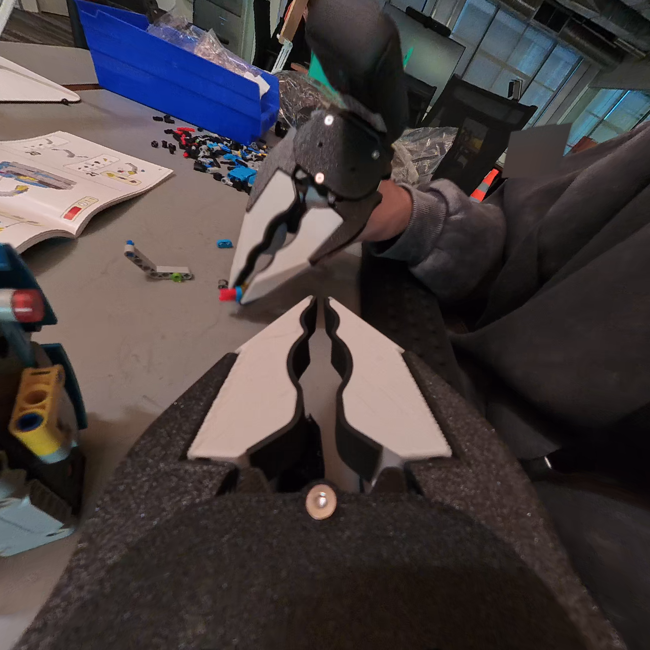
(1) Compare the point at (346, 160) with the point at (535, 303): which one is closer to the camera? Answer in a sentence.
Solution: Of the point at (535, 303) and the point at (346, 160), the one nearer the lens is the point at (346, 160).
(2) How much distance separates the camera from the point at (264, 231) (centimetres)? Answer in a sentence.
Solution: From the viewpoint of this photo, the point at (264, 231) is 20.9 cm away.
(3) I'd like to know the distance between the point at (514, 295) and the point at (509, 281). Use centimetres. Answer in a sentence.
Solution: As the crow flies, the point at (514, 295) to the point at (509, 281) is 1.6 cm.
(4) what's the real distance the point at (535, 303) to the point at (346, 160)
Use centimetres. Answer in a sentence.
Solution: Measured point to point, the point at (535, 303) and the point at (346, 160) are 20.2 cm apart.
(5) Compare the depth of the point at (32, 33) and the point at (509, 281). Which is farther? Answer in a sentence.
Solution: From the camera's viewpoint, the farther of the point at (32, 33) and the point at (509, 281) is the point at (32, 33).
(6) Between the point at (514, 295) and the point at (381, 549), which is at greater depth? Answer in a sentence.
Solution: Of the point at (514, 295) and the point at (381, 549), the one with the larger depth is the point at (514, 295).
(7) how far the point at (32, 33) from the point at (381, 549)
Use centimetres. Answer in a sentence.
Solution: A string stretched from the point at (32, 33) to the point at (381, 549) would measure 467.4 cm.
